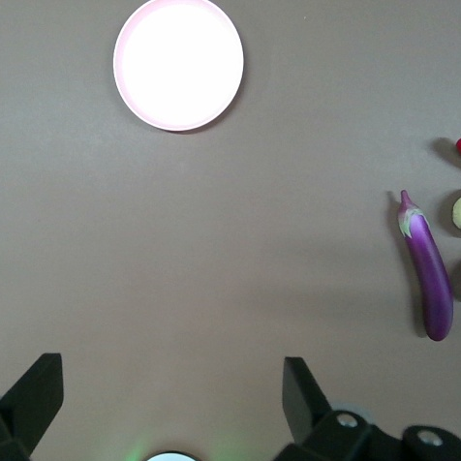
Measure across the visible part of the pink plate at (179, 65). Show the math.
Real size ≈ 19.8 cm
Edges: (113, 65), (243, 65)
Size in the image = 243 − 113 = 130 px
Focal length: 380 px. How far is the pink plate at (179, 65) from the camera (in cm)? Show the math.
Distance = focal length × real size / size in the image = 380 × 19.8 / 130 = 57.9 cm
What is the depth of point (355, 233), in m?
0.610
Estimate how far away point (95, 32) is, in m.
0.591
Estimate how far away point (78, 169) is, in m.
0.626
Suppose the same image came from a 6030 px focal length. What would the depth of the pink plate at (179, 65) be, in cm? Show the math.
Distance = focal length × real size / size in the image = 6030 × 19.8 / 130 = 918.4 cm
